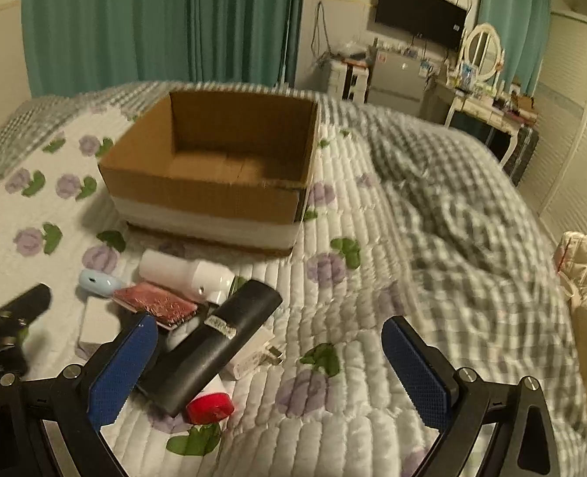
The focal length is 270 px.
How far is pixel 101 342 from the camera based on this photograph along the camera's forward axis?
0.178m

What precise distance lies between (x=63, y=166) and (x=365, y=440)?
0.474 metres

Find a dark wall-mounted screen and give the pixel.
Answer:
(420, 13)

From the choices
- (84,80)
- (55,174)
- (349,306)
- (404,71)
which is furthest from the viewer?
(404,71)

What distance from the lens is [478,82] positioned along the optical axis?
1.498 m

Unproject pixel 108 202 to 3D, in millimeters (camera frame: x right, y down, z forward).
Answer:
(-256, -50, 310)

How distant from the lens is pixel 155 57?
1350 millimetres

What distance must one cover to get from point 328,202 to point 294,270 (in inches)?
4.23

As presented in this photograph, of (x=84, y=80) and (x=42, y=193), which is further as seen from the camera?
(x=84, y=80)

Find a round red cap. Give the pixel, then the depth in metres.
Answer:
(210,407), 0.165 metres

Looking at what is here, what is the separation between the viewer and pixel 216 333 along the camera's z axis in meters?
0.198

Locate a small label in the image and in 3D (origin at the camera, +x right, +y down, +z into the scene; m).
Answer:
(220, 326), at (-0.058, 0.071, 0.205)

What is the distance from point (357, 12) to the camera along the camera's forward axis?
1482 mm

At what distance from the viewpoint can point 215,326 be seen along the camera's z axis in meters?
0.203

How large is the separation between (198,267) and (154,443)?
167 mm

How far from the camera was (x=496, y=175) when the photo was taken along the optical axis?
0.969ft

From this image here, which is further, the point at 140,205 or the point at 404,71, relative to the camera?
the point at 404,71

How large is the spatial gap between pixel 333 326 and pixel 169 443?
16.5 centimetres

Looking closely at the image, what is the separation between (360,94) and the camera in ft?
5.300

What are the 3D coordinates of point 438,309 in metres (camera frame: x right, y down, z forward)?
(0.114, 0.055, 0.185)
